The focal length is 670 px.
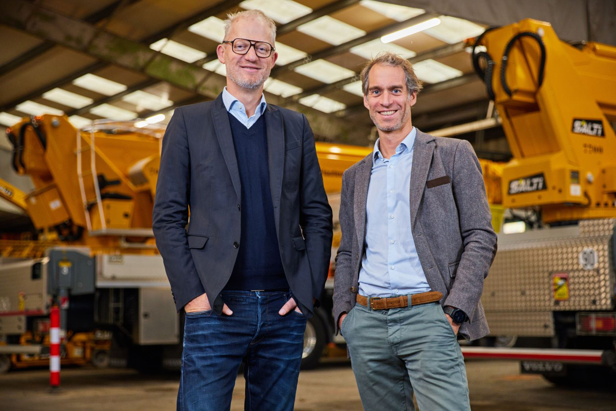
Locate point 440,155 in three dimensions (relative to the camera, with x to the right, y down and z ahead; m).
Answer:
(0.50, -0.19, 2.49)

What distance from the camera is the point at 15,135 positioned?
29.7 ft

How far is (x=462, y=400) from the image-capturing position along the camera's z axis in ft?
7.52

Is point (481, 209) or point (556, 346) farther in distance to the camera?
point (556, 346)

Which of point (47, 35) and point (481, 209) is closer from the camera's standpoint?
point (481, 209)

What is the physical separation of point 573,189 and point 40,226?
717cm

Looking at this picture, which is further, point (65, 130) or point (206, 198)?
point (65, 130)

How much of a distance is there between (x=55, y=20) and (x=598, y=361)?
1250cm

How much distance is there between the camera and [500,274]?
18.5 feet

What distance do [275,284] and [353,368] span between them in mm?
439

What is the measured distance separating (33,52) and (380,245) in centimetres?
1560

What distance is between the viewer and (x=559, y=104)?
575cm

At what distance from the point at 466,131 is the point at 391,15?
15.1ft

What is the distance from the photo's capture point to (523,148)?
6055mm

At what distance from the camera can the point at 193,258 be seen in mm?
2344

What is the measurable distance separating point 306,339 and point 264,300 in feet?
23.3

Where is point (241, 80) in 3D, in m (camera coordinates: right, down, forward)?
(-0.25, -0.47, 2.50)

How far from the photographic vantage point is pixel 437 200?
2418 mm

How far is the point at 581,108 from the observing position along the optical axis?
5.88 meters

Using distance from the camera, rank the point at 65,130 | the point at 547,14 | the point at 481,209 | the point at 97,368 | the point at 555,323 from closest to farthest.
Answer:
the point at 481,209, the point at 555,323, the point at 547,14, the point at 65,130, the point at 97,368

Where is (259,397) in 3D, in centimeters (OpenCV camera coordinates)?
(-18, 72, 250)

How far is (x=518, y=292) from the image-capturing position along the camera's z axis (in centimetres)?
552

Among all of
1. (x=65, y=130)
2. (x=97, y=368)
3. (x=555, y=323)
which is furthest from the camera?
(x=97, y=368)
